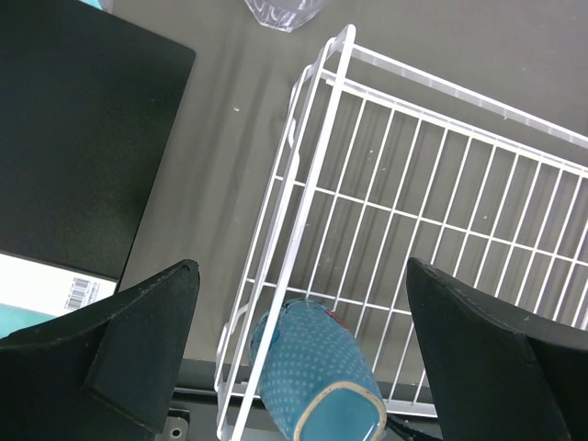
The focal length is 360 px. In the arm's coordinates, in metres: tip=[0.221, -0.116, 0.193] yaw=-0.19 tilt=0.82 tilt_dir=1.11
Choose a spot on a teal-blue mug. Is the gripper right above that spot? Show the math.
Teal-blue mug: at (316, 373)
Spot straight below the gripper: (249, 226)
Error right in the image ≈ 0.022 m
Error up in the image ≈ -0.074 m
Image right, in the arm's axes = (cos(yaw), sin(yaw)) = (cos(-0.19), sin(-0.19)) = (0.982, -0.189)
Image up, in the arm's axes = (-sin(yaw), cos(yaw)) = (0.189, 0.982)
Move = error right × image right + error up × image up = 0.022 × (0.982, -0.189) + (-0.074) × (0.189, 0.982) = (0.008, -0.077) m
New position = tip + move = (0.221, -0.116) + (0.008, -0.077) = (0.229, -0.193) m
Distance to move = √(0.008² + (-0.077)²) = 0.077 m
Lined up (within 0.02 m)? 0.077 ≥ 0.02, so no
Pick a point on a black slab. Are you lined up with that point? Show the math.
Black slab: at (73, 138)
Spot straight below the gripper: (249, 226)
Error right in the image ≈ -0.136 m
Error up in the image ≈ 0.074 m
Image right, in the arm's axes = (cos(yaw), sin(yaw)) = (cos(-0.19), sin(-0.19)) = (0.982, -0.189)
Image up, in the arm's axes = (-sin(yaw), cos(yaw)) = (0.189, 0.982)
Move = error right × image right + error up × image up = -0.136 × (0.982, -0.189) + 0.074 × (0.189, 0.982) = (-0.120, 0.098) m
New position = tip + move = (0.221, -0.116) + (-0.120, 0.098) = (0.101, -0.018) m
Distance to move = √((-0.120)² + 0.098²) = 0.155 m
Lined up (within 0.02 m)? 0.155 ≥ 0.02, so no
